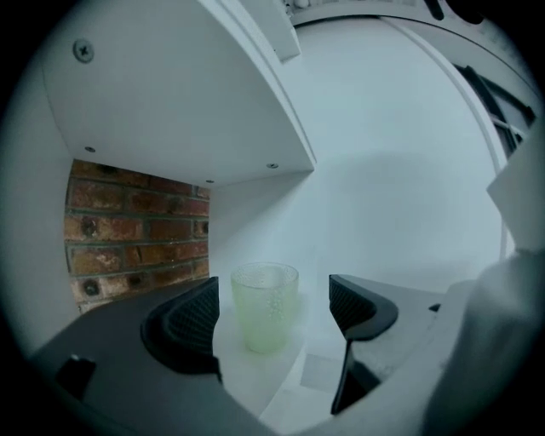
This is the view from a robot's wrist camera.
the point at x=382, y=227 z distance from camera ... 18 cm
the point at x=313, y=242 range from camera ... 16 cm
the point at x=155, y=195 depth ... 22 cm
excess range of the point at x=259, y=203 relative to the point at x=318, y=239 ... 4 cm
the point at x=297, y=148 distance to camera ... 12 cm
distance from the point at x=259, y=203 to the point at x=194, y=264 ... 27 cm
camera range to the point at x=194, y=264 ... 31 cm
